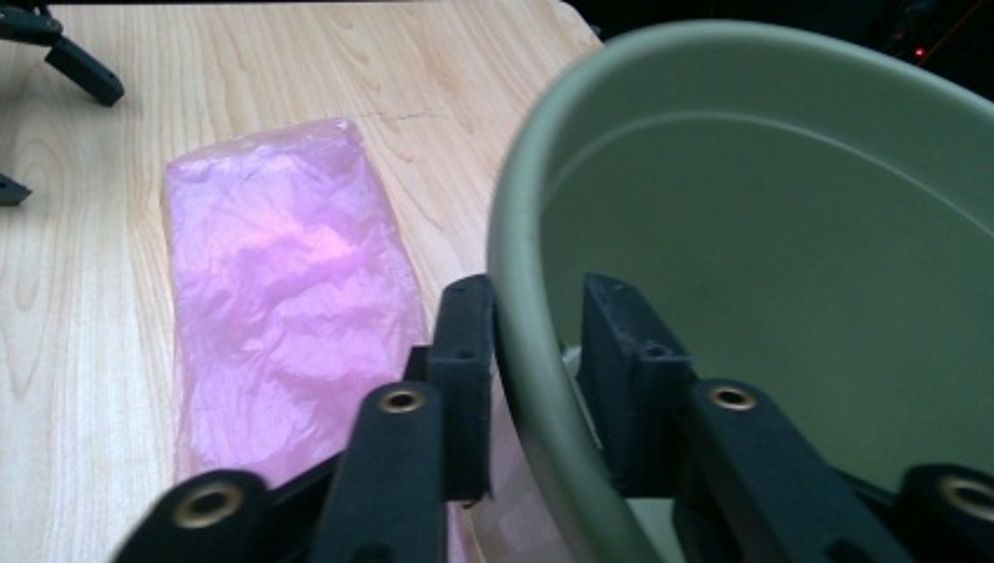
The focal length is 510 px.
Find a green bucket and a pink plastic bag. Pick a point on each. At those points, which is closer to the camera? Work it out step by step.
Green bucket: pixel (751, 167), depth ≈ 20.9 cm
Pink plastic bag: pixel (301, 317), depth ≈ 29.0 cm
Compare the depths: 20.9 < 29.0
Closer: green bucket
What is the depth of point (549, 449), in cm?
8.3
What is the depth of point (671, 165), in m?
0.203
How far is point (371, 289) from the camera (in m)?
0.309
